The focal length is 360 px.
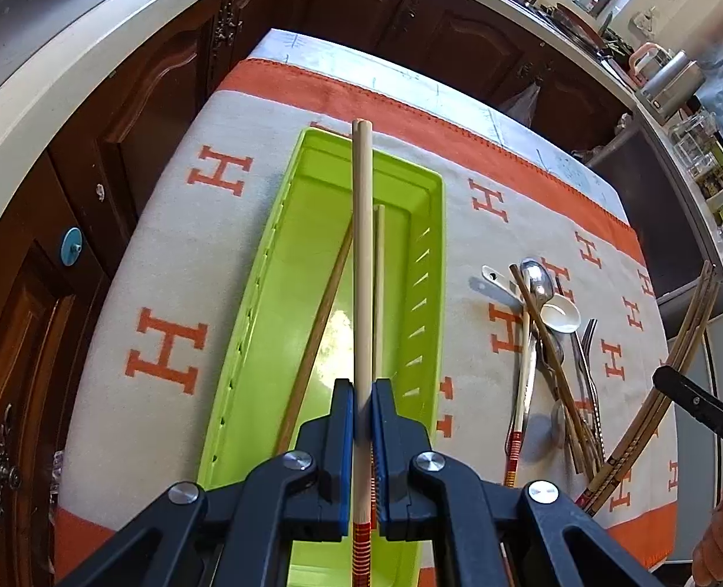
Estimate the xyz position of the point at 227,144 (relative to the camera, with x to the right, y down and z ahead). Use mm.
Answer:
(-113, -127, 275)

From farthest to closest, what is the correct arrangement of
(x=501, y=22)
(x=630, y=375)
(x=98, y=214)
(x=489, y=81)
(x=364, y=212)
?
(x=489, y=81), (x=501, y=22), (x=630, y=375), (x=98, y=214), (x=364, y=212)

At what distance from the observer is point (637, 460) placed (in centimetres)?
29.9

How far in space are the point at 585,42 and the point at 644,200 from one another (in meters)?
0.567

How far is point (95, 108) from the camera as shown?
0.718ft

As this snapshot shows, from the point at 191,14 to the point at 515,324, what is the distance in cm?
50.5

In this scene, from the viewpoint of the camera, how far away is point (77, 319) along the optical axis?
29.2 centimetres

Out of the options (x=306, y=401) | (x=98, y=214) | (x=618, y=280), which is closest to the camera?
(x=306, y=401)

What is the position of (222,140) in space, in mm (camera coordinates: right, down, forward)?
(-119, -132, 276)

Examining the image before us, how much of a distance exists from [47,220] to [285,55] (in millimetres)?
325

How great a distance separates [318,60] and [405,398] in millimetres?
401

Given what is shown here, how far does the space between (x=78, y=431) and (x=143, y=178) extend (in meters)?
0.347

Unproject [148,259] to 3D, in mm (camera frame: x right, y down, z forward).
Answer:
(-143, -24, 214)

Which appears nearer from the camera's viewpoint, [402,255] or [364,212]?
[364,212]

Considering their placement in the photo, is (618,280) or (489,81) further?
(489,81)

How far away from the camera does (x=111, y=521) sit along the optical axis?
141mm

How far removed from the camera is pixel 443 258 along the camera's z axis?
239mm

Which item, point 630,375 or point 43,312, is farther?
point 630,375

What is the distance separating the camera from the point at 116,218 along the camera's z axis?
34.2 centimetres

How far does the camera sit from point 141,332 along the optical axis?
0.639ft

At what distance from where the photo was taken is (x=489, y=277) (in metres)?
0.296

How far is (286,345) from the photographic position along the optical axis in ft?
0.735

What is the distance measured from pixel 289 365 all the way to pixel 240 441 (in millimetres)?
57
